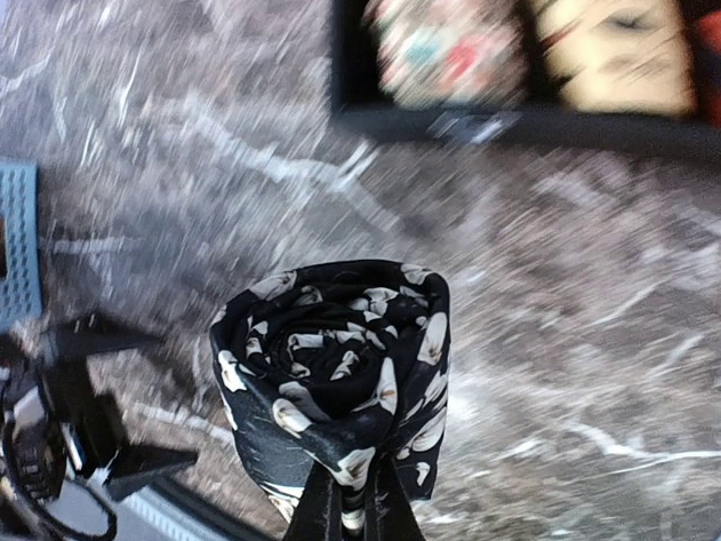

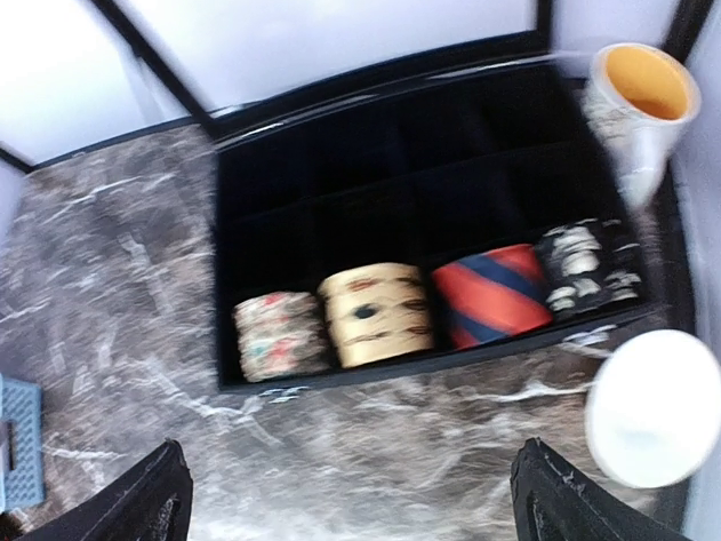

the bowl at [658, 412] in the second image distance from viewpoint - 23 cm
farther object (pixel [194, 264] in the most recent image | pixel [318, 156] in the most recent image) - pixel [194, 264] in the most recent image
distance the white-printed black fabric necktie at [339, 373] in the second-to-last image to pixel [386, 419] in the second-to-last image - 2 cm
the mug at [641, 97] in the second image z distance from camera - 26 cm
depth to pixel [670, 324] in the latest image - 27 cm
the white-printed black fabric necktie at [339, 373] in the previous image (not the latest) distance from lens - 9 cm
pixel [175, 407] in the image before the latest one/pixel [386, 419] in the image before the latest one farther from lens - pixel [175, 407] in the image before the latest one
